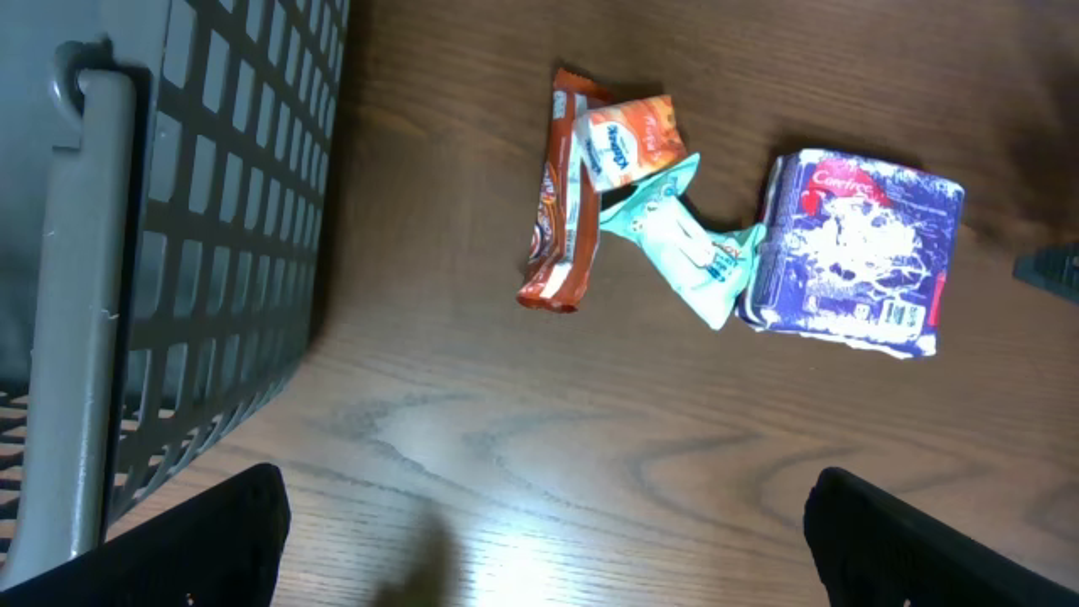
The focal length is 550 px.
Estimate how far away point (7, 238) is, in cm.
36.8
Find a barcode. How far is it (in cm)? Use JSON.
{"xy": [901, 314], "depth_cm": 36.5}
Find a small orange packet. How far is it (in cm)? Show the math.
Location: (628, 132)
Edges: (620, 105), (642, 178)
Apparent size = √((642 - 620)² + (178 - 105)²) = 76 px
Physical size ≈ 5.0 cm
Depth = focal length · physical size / apparent size = 550 · 5.0 / 76 = 36.2 cm
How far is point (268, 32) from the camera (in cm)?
22.5
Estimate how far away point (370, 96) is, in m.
0.399
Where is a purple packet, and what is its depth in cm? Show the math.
Location: (860, 211)
Edges: (835, 339), (870, 159)
Apparent size = √((870 - 835)² + (339 - 159)²) = 183 px
Physical size ≈ 12.4 cm
Depth = focal length · physical size / apparent size = 550 · 12.4 / 183 = 37.3 cm
